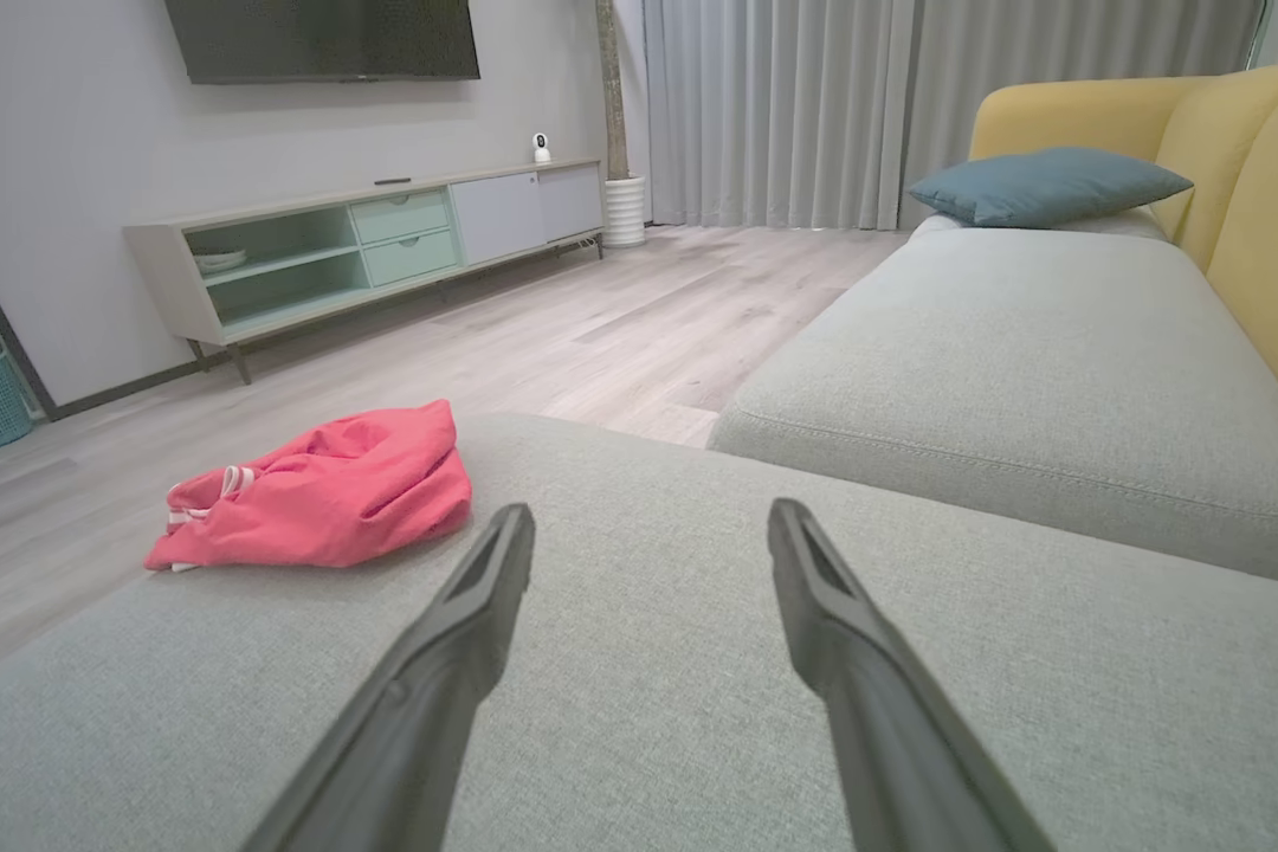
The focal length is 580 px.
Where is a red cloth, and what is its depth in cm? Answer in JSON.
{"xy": [360, 489], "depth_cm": 37.4}
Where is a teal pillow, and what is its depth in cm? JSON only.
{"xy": [1049, 187], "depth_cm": 131.8}
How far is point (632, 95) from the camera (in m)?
3.669
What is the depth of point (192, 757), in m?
0.278
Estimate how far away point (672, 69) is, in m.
3.642
